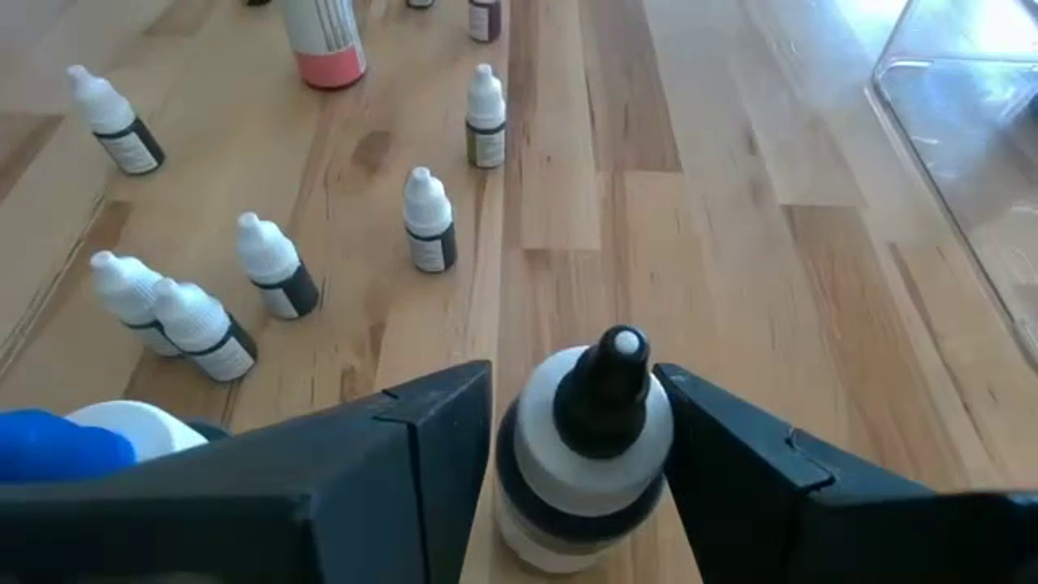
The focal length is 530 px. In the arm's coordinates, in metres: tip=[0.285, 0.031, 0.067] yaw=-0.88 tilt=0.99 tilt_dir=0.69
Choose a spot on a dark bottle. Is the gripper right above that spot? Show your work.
Dark bottle: pixel (587, 430)
Going straight down, the gripper lands at: (561, 489)
Gap right in the image ≈ -0.002 m
Gap up in the image ≈ -0.018 m (measured in the arm's xy plane; from this camera angle, the point appears above the landing spot)
Image right, in the arm's axes = (cos(yaw), sin(yaw)) = (cos(-0.88), sin(-0.88)) = (0.637, -0.771)
Image up, in the arm's axes = (-sin(yaw), cos(yaw)) = (0.771, 0.637)
Move = gap right × image right + gap up × image up = -0.002 × (0.637, -0.771) + (-0.018) × (0.771, 0.637) = (-0.015, -0.010) m
Goal = tip + move = (0.285, 0.031) + (-0.015, -0.010) = (0.270, 0.021) m
Distance to move = √((-0.015)² + (-0.010)²) = 0.018 m
Lined up (within 0.02 m)? 0.018 < 0.02, so yes
